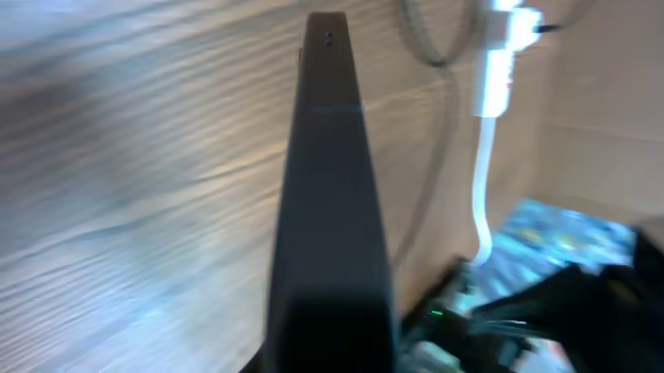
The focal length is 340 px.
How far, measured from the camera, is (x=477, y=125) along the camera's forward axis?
1.804 feet

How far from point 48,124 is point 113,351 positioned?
154 mm

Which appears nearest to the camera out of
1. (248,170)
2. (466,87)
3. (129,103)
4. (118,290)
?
(129,103)

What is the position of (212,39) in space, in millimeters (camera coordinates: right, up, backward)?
(-78, 95, -217)

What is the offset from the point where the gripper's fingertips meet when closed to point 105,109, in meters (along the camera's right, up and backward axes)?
(-0.126, 0.077, -0.091)

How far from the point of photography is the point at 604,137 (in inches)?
30.52

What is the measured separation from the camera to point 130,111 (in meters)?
0.195

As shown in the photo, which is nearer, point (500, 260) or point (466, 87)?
point (466, 87)

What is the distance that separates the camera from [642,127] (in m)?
0.722

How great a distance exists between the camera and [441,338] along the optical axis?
52.6cm

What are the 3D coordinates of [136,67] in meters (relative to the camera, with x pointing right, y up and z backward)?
(-0.112, 0.068, -0.191)

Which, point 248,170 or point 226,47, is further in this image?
point 248,170

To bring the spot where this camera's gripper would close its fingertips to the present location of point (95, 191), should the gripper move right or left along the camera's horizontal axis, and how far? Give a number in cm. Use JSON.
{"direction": "left", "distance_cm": 13.6}

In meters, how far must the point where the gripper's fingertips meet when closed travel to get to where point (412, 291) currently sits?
0.489

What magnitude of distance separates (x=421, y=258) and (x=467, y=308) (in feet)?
0.761

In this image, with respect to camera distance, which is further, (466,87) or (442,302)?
(442,302)

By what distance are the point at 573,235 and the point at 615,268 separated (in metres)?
0.865

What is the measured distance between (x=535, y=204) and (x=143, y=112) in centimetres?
104.1

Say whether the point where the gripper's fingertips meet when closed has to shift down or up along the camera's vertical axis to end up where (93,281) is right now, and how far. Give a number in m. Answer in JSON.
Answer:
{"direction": "down", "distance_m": 0.025}

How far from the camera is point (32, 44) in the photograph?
0.159m

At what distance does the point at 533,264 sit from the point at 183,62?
1.158 meters

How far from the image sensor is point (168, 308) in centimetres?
24.6

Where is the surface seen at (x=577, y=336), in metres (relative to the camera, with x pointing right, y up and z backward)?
(0.158, -0.097, -0.215)

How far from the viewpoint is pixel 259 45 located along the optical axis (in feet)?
0.791

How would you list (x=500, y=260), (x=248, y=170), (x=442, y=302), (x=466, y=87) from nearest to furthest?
(x=248, y=170), (x=466, y=87), (x=442, y=302), (x=500, y=260)

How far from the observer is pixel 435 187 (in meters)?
0.501

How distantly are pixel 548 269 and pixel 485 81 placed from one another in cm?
79.4
